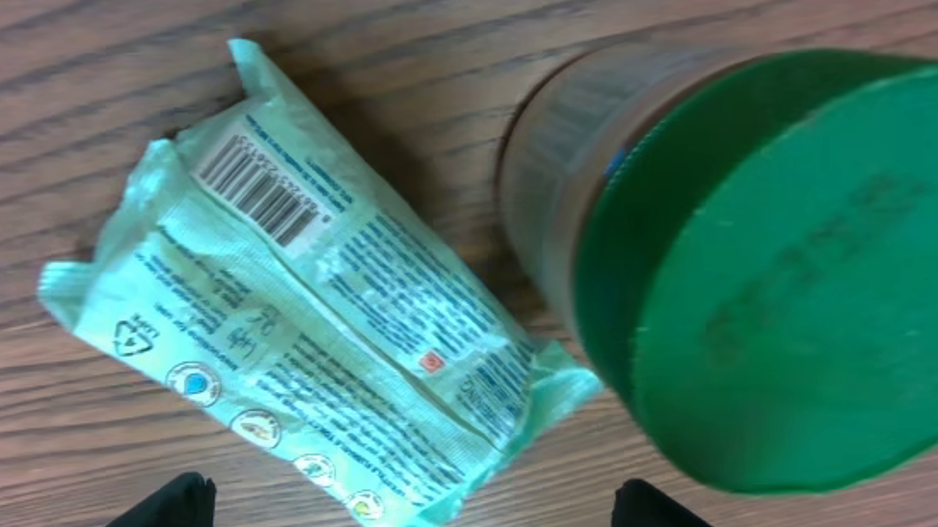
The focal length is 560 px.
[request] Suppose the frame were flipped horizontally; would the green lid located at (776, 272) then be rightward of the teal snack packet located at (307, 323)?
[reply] no
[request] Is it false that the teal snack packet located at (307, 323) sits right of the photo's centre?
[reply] yes
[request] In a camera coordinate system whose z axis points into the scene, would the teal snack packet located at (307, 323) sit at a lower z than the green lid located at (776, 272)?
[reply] no
